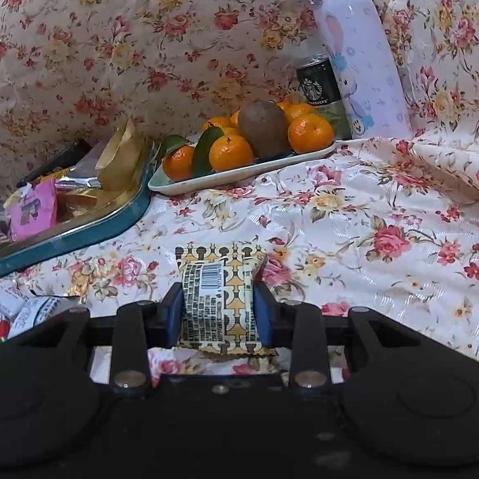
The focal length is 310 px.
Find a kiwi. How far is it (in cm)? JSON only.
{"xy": [264, 128], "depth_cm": 28.5}
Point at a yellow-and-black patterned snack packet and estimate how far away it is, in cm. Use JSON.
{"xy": [219, 296], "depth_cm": 13.2}
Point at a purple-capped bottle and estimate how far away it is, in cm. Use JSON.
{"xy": [355, 52], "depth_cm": 23.0}
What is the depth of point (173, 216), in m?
0.274
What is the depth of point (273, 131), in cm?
28.5
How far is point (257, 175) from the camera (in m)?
0.279
